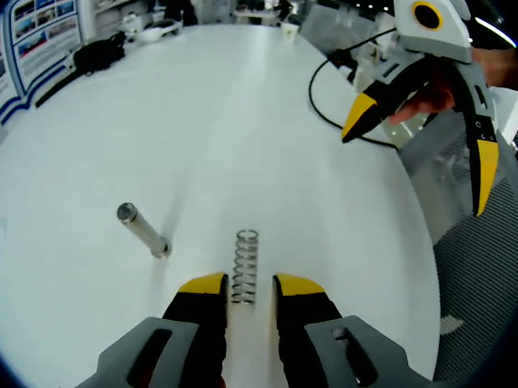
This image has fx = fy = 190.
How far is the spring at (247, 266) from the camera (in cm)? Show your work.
Actual size: about 1.6 cm
Edge pixels: (234, 265), (257, 267)
Size in the image = sqrt((257 - 234)^2 + (267 - 265)^2) = 23 px
Depth = focal length * actual size / size in the image = 190 * 1.6 / 23 = 13.2 cm
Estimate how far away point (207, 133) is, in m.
0.209
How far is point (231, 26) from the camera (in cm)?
91.2
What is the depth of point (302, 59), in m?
0.451
